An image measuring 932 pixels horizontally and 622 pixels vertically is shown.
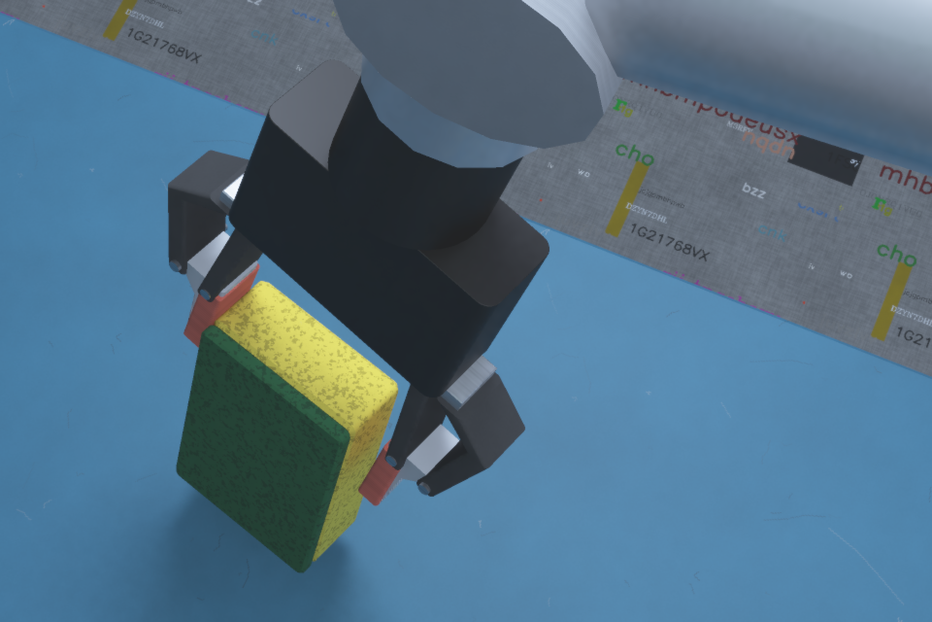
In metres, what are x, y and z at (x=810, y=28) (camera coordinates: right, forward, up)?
(0.078, 0.498, 0.064)

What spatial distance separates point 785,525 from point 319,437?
216 mm

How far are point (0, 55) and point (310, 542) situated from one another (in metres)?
0.29

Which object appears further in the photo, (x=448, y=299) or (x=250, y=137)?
(x=250, y=137)

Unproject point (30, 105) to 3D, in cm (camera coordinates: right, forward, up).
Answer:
(-19.1, 96.1, 9.0)

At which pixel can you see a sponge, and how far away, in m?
(282, 425), 0.788 m

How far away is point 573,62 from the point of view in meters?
0.54

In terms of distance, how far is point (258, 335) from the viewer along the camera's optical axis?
0.79 metres

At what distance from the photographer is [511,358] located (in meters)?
0.92

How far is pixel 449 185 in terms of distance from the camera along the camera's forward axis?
0.64m

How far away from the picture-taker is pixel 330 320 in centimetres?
92.1

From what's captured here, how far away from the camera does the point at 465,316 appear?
67.5 centimetres

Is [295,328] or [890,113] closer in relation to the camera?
[890,113]

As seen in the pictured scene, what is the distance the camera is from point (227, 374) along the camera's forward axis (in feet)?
2.60

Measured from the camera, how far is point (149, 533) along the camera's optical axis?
34.69 inches

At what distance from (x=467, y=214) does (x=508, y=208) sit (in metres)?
0.04

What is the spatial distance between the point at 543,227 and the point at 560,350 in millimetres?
57

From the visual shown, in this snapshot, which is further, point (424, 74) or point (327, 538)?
point (327, 538)
